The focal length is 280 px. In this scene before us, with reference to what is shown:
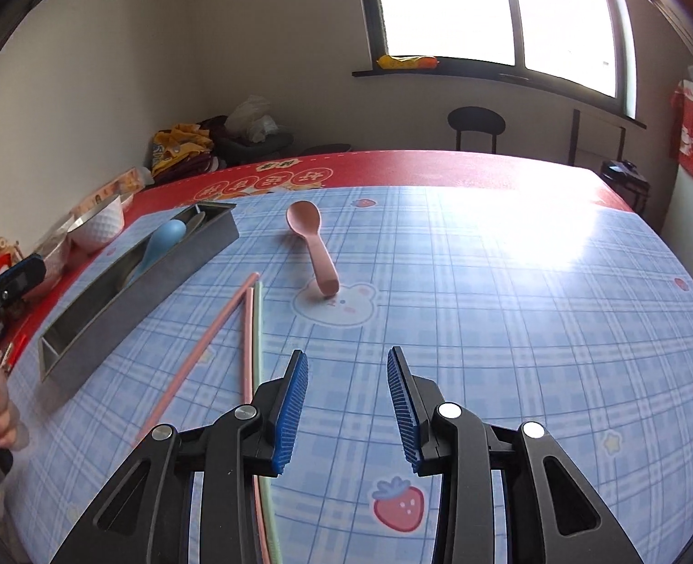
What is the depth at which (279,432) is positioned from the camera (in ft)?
0.232

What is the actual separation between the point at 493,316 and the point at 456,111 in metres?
1.107

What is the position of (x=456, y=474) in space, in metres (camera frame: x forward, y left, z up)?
(0.051, -0.026, -0.044)

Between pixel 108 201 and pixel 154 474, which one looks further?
pixel 108 201

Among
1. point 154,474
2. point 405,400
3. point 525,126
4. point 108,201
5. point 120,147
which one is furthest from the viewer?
point 525,126

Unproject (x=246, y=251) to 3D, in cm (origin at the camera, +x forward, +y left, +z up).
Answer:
(29.1, 10.7, 3.3)

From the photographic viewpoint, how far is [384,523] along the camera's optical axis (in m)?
0.095

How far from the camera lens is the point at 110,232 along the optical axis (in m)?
0.414

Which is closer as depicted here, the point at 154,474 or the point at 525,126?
the point at 154,474

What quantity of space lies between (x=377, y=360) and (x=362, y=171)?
35.6 centimetres

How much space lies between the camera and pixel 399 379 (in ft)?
0.317

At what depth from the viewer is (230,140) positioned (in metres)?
0.947

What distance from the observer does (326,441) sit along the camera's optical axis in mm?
133

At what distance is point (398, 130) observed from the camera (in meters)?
1.102

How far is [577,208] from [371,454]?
41.1 centimetres

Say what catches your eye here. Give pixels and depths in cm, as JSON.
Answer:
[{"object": "green chopstick", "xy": [259, 354], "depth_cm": 18.0}, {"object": "pink spoon", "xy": [311, 237], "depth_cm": 25.6}, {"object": "tray", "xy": [167, 281], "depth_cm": 24.6}]

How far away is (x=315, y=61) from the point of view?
0.952 meters

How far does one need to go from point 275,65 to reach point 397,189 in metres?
1.128
